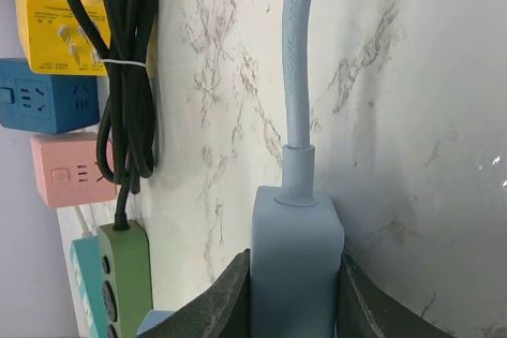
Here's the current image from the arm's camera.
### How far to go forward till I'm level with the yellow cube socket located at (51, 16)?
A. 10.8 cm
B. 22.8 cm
B

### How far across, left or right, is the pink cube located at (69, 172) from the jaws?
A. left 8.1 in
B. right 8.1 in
A

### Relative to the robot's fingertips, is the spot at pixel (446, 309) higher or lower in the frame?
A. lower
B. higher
A

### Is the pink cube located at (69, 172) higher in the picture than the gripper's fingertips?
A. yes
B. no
A

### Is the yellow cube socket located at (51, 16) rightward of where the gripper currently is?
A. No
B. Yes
A

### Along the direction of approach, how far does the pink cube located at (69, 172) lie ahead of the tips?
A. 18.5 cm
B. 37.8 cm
A

